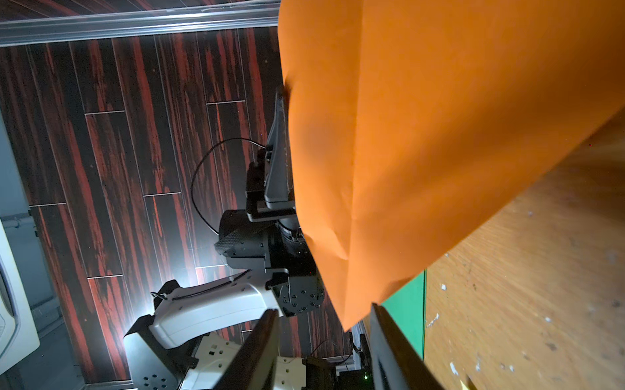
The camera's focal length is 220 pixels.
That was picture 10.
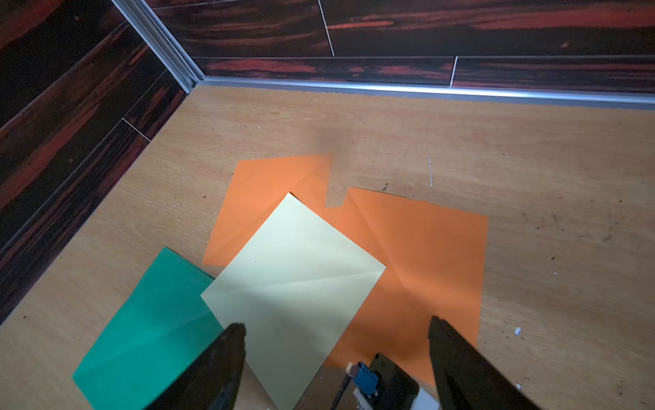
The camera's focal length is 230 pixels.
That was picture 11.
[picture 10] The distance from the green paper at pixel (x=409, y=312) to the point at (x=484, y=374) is 10 centimeters.
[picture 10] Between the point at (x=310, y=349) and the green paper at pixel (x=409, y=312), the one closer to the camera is the green paper at pixel (x=409, y=312).
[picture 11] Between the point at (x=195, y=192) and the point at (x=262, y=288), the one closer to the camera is the point at (x=262, y=288).
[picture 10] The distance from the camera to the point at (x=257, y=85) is 63 centimeters.
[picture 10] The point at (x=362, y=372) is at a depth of 42 centimeters.
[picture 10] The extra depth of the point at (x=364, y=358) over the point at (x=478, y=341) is 37 centimeters.
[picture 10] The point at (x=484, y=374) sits 12 centimeters from the camera.
